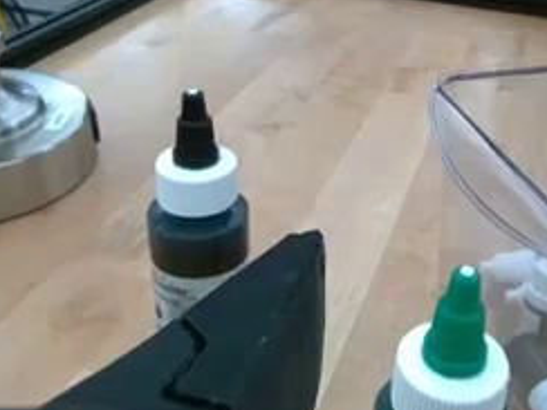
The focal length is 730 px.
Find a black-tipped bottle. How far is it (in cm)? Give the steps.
Position in the image: (198, 216)
Edge pixels: (151, 208), (247, 208)
Apparent size = 247 - 151 = 96 px
Actual size ~ 3.2 cm
Depth = focal length * actual size / apparent size = 730 * 3.2 / 96 = 24.3 cm
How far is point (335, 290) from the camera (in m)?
0.331
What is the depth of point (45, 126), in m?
0.375
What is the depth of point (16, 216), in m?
0.358
